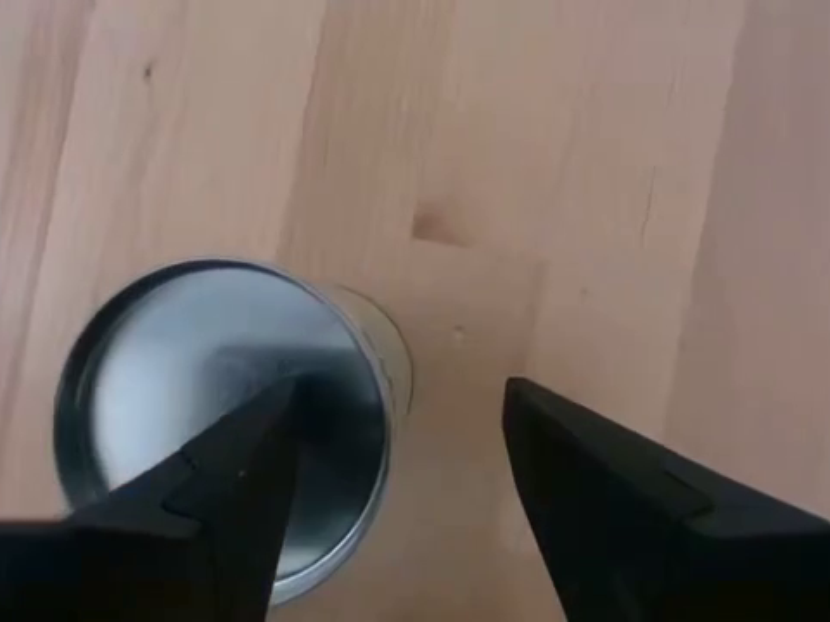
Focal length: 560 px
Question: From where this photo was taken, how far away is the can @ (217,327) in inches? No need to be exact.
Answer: about 4 inches

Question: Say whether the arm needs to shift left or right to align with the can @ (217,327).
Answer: left

